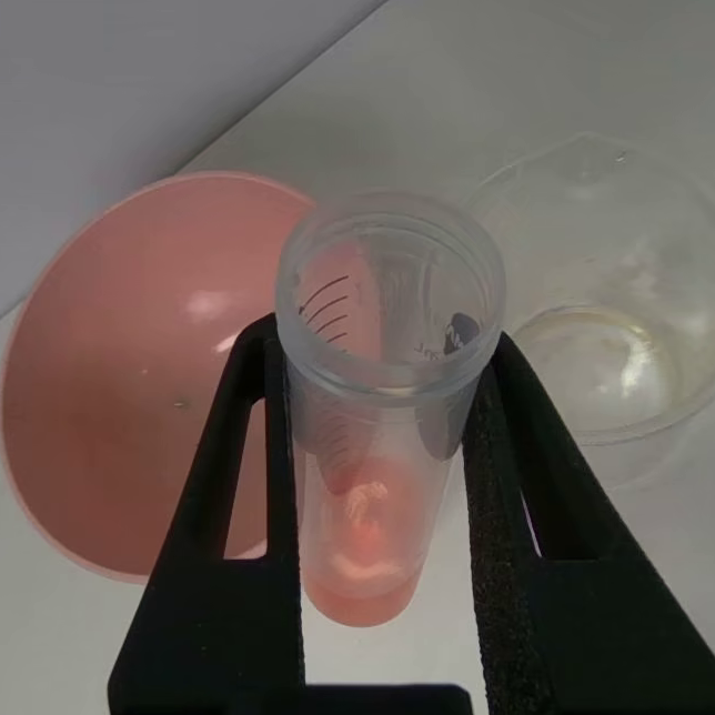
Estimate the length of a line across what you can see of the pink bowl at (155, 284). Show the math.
Physical size: about 14.3 cm
Edges: (43, 533), (210, 172)
Apparent size = sqrt((210 - 43)^2 + (533 - 172)^2) = 398 px
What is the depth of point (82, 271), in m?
0.285
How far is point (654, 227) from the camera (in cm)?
28.3
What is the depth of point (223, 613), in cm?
7.4
